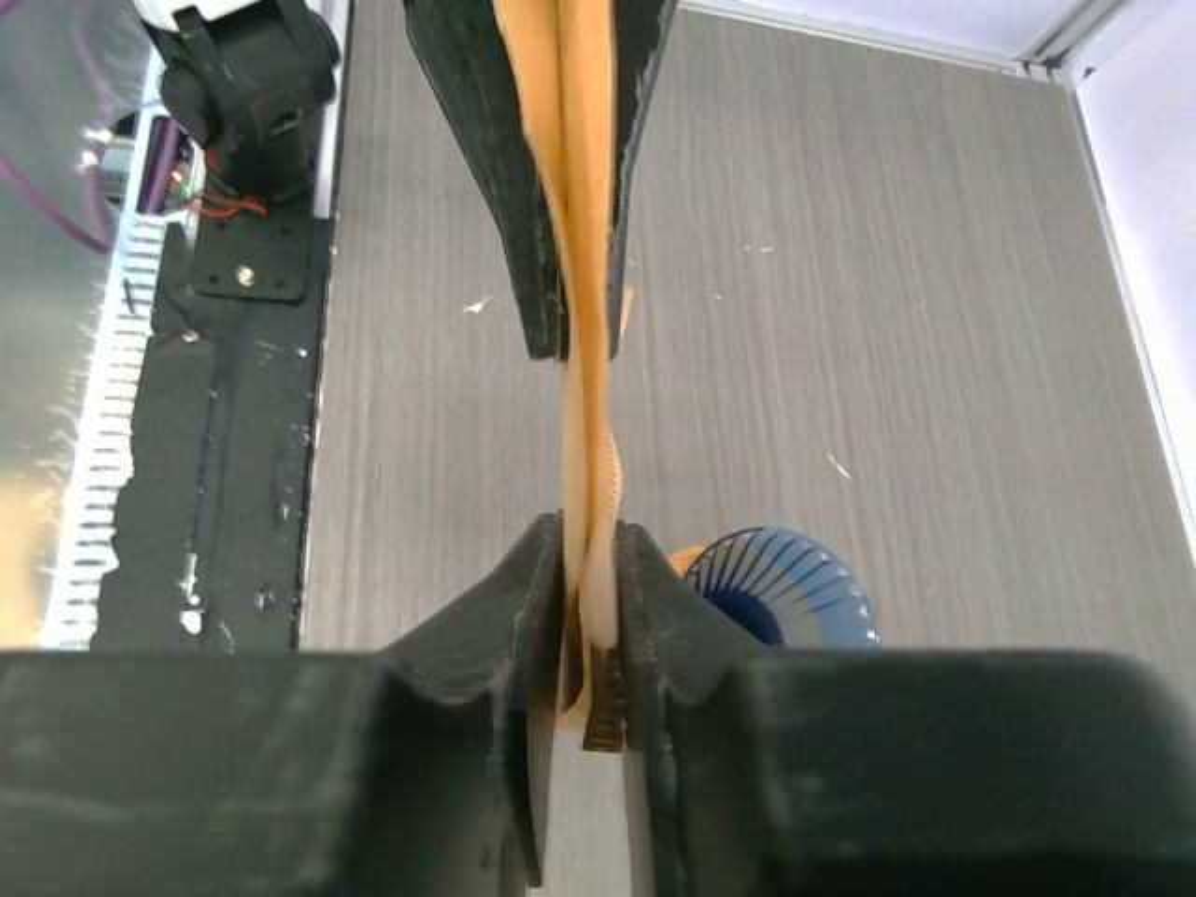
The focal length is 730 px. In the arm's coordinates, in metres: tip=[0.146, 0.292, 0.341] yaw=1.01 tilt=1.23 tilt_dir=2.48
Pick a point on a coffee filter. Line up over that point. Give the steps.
Coffee filter: pixel (583, 281)
Going straight down, the gripper lands at: (458, 649)
Error right in the picture ≈ -0.014 m, after correcting for the viewing angle (in raw pixels, the point is right of the landing spot)
Error up in the picture ≈ 0.026 m
Picture right, in the arm's axes = (cos(yaw), sin(yaw)) = (cos(1.01), sin(1.01)) = (0.532, 0.847)
Picture up, in the arm's axes = (-sin(yaw), cos(yaw)) = (-0.847, 0.532)
Move = error right × picture right + error up × picture up = -0.014 × (0.532, 0.847) + 0.026 × (-0.847, 0.532) = (-0.029, 0.002) m
Target = tip + move = (0.146, 0.292) + (-0.029, 0.002) = (0.117, 0.294) m
Distance to move = √((-0.029)² + 0.002²) = 0.029 m
Lined up before the move (within 0.02 m)? 0.029 ≥ 0.02, so no
